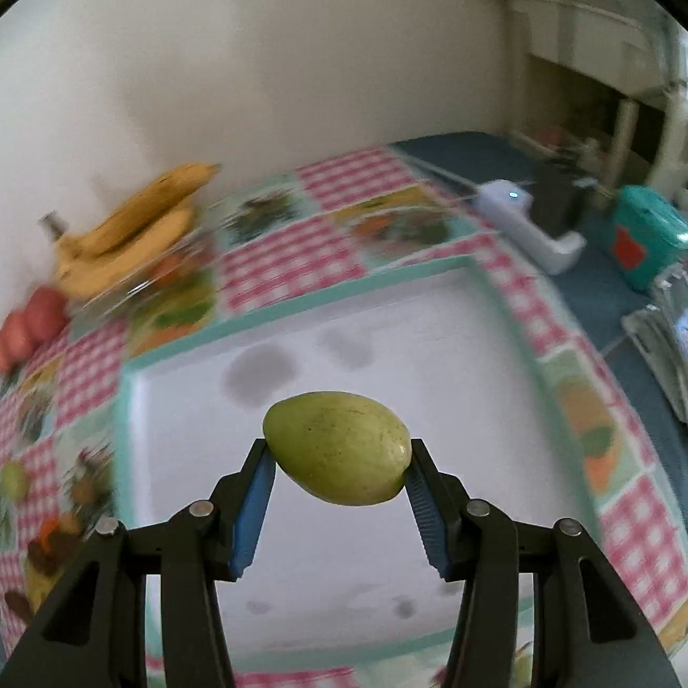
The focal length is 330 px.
Is the green fruit at 341,445 more than 1.2 inches wide, edge to edge? Return a boolean.
Answer: true
Depth-wise, the green fruit at 341,445 or the white tray at 338,586: which comes first?
Answer: green fruit
Any idea how far the green fruit at 341,445 is from the white tray at 338,586 (inches)?
Answer: 5.2
